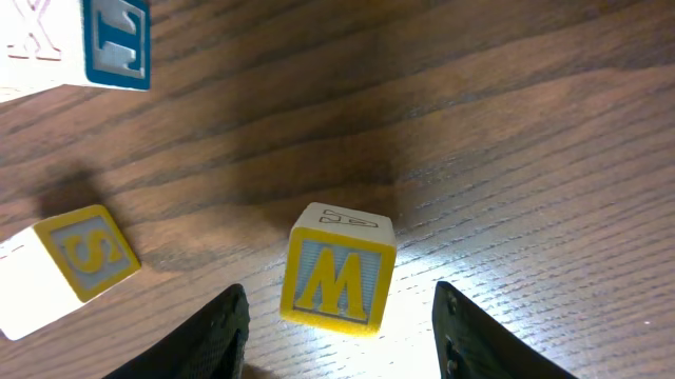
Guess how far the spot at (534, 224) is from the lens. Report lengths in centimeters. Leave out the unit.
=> 11.8
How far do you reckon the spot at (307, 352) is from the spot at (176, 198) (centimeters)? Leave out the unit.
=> 7.9
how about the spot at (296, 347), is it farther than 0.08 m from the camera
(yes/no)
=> Yes.
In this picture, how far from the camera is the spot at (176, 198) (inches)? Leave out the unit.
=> 5.1
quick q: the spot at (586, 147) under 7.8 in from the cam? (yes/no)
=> Yes.
